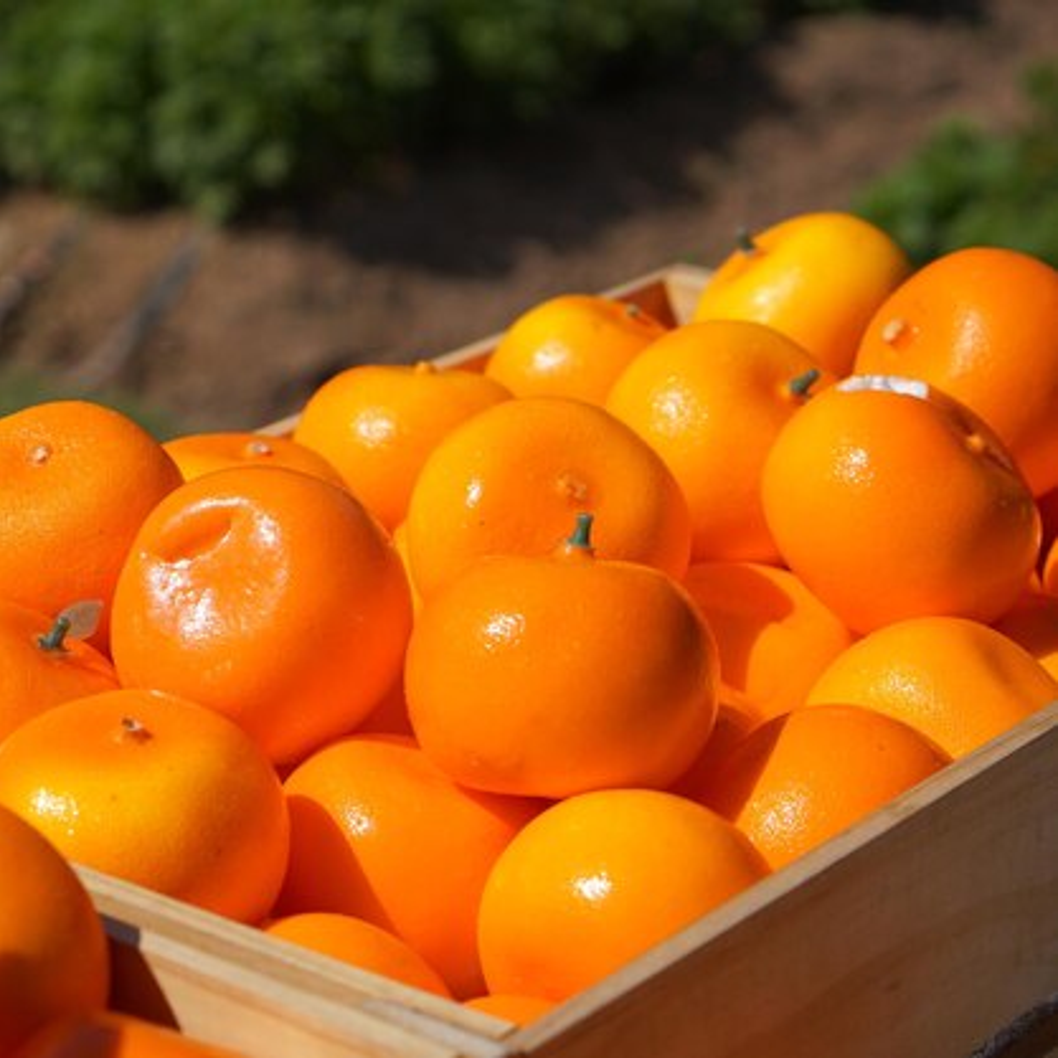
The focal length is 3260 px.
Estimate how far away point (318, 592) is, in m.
0.783
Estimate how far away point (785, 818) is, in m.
0.759
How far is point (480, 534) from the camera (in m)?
0.823
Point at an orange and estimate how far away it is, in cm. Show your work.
Pixel: (561, 676)
Edge pixels: (407, 676), (714, 673)
Size in pixels = √((714 − 407)² + (676 − 673)²) = 307 px
Actual size ≈ 7.1 cm
Depth = focal length × actual size ÷ size in pixels = 3260 × 7.1 ÷ 307 = 75.4 cm
